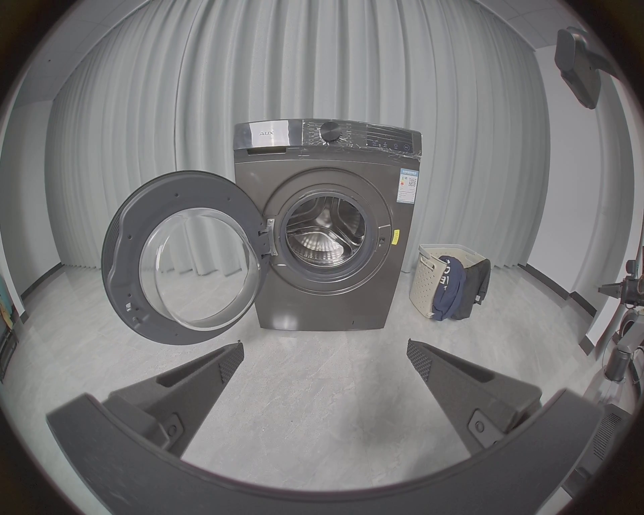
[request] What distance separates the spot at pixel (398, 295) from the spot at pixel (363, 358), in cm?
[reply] About 53.0 centimetres.
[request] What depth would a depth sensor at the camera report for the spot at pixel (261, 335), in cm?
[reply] About 75.3 centimetres.
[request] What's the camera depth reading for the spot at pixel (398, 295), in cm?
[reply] About 104.7 centimetres.
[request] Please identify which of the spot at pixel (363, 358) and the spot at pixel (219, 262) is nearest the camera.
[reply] The spot at pixel (363, 358).
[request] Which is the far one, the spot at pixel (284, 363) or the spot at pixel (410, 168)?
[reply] The spot at pixel (284, 363).
